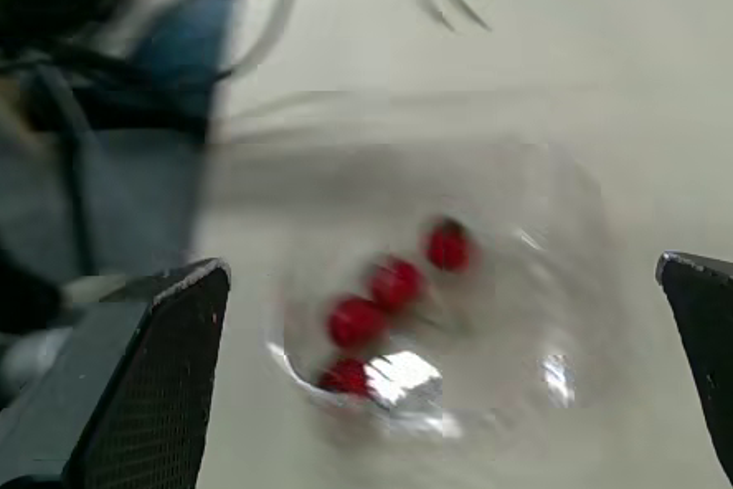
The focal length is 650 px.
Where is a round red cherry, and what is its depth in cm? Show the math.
Location: (359, 321)
Endpoints: (344, 347), (367, 301)
Size in the image = √((367 - 344)² + (347 - 301)²) = 51 px
Real size ≈ 2.7 cm
Distance from the camera = focal length × real size / size in the image = 650 × 2.7 / 51 = 34.4 cm
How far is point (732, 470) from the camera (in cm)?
8.3
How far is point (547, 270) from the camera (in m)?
0.370
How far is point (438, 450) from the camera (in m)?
0.315
